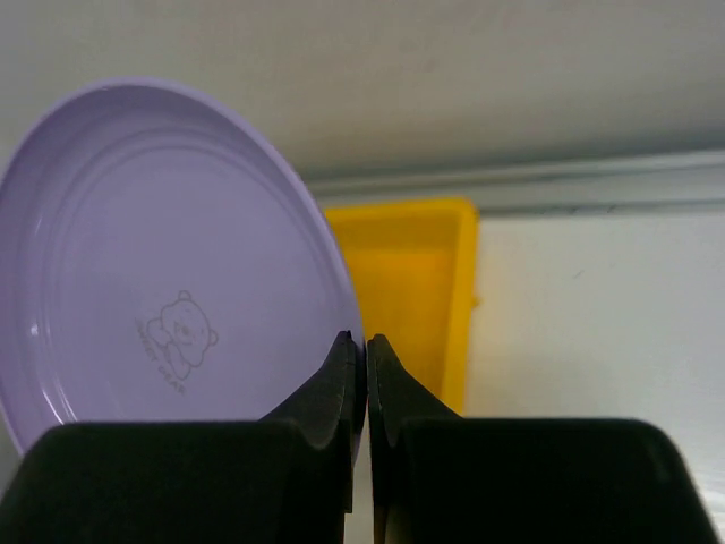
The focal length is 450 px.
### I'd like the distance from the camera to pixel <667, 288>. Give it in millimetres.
Approximately 294 mm.

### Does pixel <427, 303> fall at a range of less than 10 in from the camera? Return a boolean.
False

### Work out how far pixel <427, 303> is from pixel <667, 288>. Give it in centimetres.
About 16.6 cm.

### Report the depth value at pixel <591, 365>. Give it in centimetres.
29.7 cm from the camera.

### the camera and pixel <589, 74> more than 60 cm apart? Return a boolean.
False

